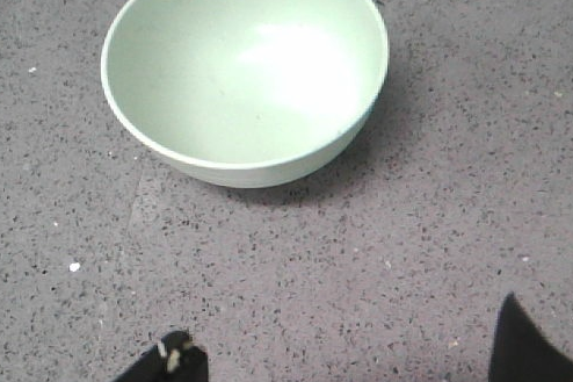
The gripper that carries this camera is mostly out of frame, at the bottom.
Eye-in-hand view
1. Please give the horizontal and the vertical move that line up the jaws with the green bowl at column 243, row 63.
54 mm left and 36 mm up
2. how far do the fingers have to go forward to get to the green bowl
around 239 mm
